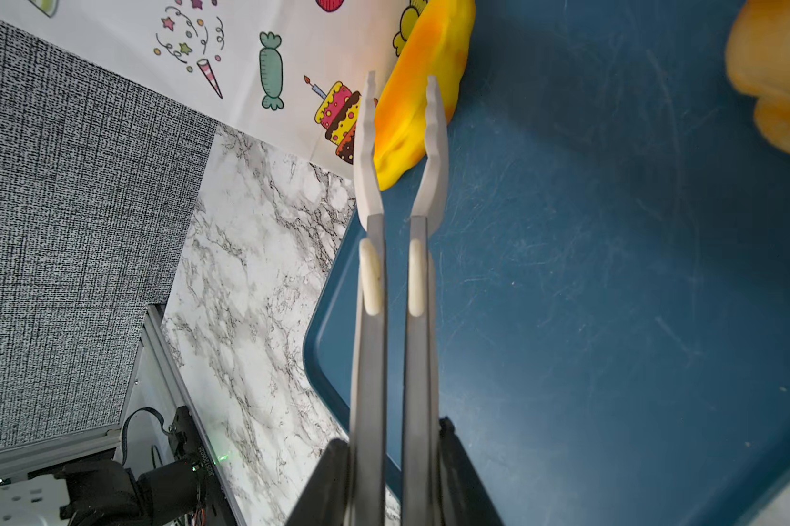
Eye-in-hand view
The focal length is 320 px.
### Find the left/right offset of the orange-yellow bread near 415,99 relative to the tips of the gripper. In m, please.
0.014 meters to the right to line up with the orange-yellow bread near 415,99.

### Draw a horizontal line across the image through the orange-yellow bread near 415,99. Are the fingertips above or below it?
The fingertips appear below the orange-yellow bread near 415,99 in the image.

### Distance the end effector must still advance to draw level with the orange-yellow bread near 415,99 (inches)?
6.4 inches or so.

